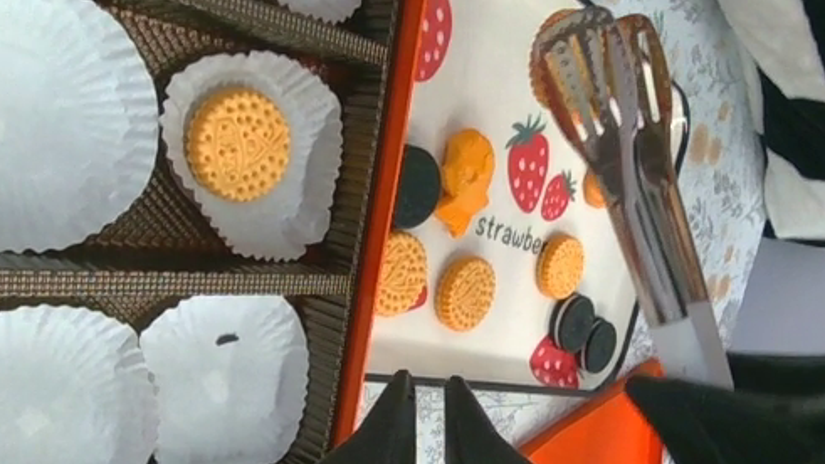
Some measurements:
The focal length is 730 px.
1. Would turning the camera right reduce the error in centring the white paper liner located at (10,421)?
No.
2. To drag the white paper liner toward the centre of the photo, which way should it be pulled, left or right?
Right.
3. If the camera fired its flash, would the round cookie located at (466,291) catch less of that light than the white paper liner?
Yes.
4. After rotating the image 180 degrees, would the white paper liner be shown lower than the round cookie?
No.
